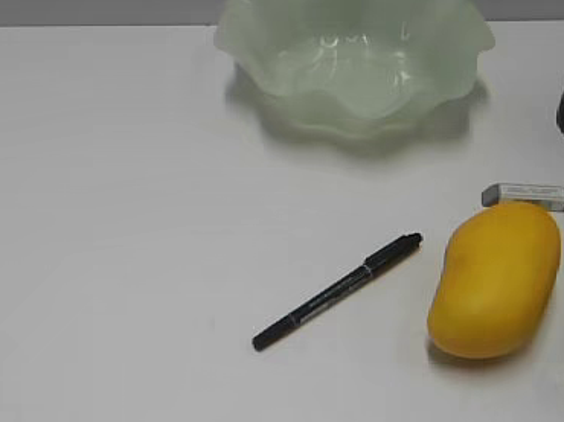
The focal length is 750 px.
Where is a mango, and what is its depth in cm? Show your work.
Location: (496, 279)
Opposite edges: (444, 267), (551, 296)
Span in the image = sqrt((551 - 444)^2 + (296 - 267)^2) = 111 px
Physical span ≈ 6.2 cm
Distance from the camera = focal length * physical span / span in the image = 750 * 6.2 / 111 = 41.9 cm
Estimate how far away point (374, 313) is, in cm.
46.3
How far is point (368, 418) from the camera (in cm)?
41.3
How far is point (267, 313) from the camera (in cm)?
46.2
